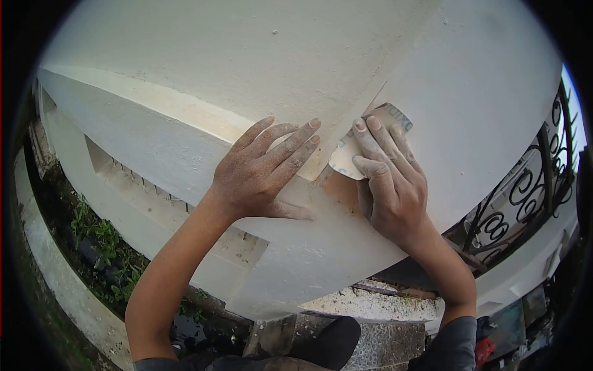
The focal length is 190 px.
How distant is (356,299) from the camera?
0.704 meters

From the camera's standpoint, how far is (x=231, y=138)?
0.687 ft

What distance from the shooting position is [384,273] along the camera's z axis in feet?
2.177

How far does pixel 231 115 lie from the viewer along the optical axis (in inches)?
9.35

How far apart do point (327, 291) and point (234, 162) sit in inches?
16.59

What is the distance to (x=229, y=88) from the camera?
21.6cm

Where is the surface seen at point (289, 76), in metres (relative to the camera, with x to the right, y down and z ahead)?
(-0.014, -0.140, 0.196)

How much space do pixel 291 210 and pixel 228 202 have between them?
79 millimetres

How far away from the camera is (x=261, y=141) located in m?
0.188

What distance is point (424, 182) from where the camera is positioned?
0.158 metres

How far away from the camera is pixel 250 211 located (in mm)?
223

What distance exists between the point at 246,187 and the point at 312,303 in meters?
0.598

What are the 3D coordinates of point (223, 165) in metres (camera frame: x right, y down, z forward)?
(-0.090, -0.033, 0.205)

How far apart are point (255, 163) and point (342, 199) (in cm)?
11.5

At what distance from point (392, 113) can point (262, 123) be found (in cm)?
13.5

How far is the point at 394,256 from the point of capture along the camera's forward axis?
31.6 cm

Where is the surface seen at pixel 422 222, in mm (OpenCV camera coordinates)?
(131, 32, 174)

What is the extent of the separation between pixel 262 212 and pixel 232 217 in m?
0.039
